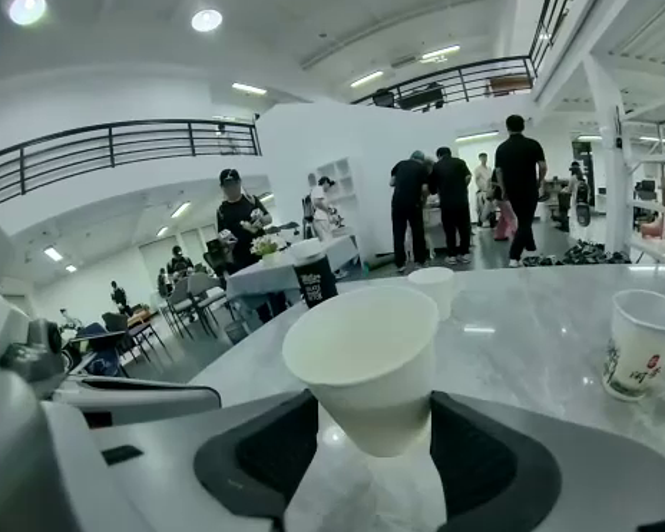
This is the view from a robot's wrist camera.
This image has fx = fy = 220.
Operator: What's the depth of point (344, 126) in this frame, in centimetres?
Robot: 351.9 centimetres from the camera.
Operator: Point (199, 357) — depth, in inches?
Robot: Estimated at 86.1 inches.
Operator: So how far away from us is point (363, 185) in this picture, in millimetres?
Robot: Roughly 3676 millimetres from the viewpoint.
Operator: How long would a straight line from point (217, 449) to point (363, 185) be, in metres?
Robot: Straight line: 3.946 metres.
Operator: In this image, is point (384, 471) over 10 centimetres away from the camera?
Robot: yes
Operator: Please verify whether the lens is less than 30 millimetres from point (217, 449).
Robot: no
